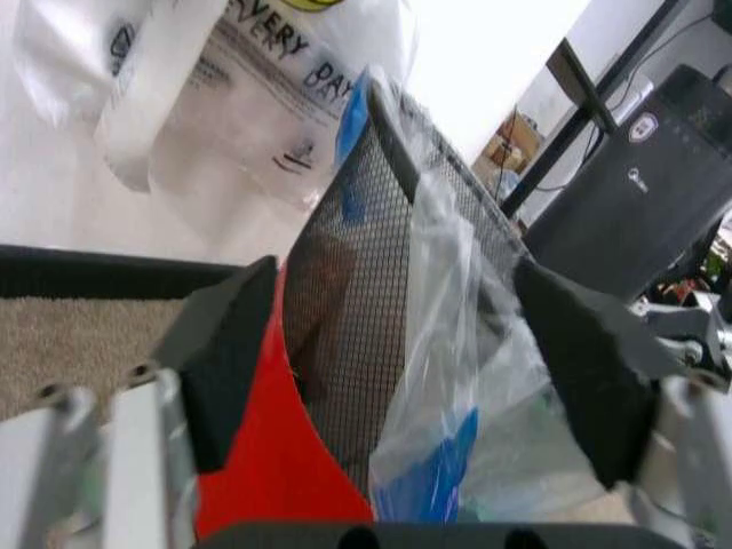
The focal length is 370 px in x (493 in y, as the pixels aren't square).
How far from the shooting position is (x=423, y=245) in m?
0.148

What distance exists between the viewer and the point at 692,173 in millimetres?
631

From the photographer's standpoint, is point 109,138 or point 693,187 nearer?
point 109,138

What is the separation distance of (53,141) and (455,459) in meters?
0.374

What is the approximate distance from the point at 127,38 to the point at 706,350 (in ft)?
1.442

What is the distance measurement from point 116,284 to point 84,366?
79 mm

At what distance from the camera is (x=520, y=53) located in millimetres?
589

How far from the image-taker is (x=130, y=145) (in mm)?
249

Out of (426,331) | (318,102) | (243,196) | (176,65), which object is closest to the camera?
(426,331)

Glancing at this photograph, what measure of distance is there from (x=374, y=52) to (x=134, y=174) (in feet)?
0.749

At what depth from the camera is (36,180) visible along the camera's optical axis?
32.3 cm

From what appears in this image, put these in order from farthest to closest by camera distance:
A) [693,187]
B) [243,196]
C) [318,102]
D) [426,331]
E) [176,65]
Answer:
[693,187], [243,196], [318,102], [176,65], [426,331]

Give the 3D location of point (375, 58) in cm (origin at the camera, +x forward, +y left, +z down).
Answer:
(36.5, -1.2, -16.0)

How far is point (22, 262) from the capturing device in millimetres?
355

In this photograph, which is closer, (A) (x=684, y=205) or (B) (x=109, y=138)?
(B) (x=109, y=138)

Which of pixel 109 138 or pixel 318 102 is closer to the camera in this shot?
pixel 109 138

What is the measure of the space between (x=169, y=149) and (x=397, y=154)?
0.277 meters

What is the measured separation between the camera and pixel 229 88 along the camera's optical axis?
0.340m

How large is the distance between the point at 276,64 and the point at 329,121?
7.0 centimetres

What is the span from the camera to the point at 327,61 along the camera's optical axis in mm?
343

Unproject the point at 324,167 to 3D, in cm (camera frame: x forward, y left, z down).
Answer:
(41.5, 4.4, -9.0)

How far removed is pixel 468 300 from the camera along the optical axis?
140 millimetres

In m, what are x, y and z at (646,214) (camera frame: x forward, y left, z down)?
(0.669, -0.515, -0.083)
